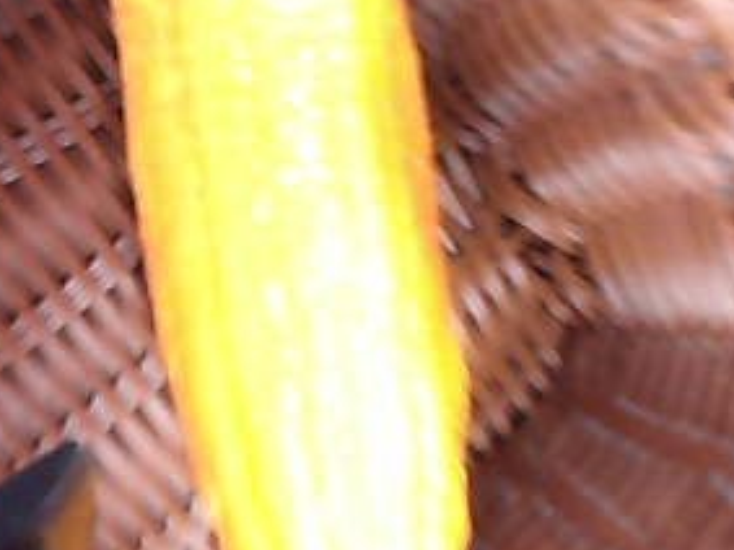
Depth estimate for the corn at (281, 211), please. Approx. 16.4 cm
Guess how far the surface at (610, 333) is from the lens. Approx. 21.0 cm
How far is the surface at (610, 333) from the corn at (281, 211)? Approx. 7.5 cm
what is distance of the surface at (29, 97) to the camera Approx. 20.4 cm
How far away from the viewer does the surface at (42, 265) sit? Approx. 20.3 cm
Note to self: check how much farther the surface at (473, 291) is from the camera than the surface at (273, 315). Approx. 4.8 cm
From this vantage point, how far off is the surface at (219, 491)? Approx. 17.3 cm
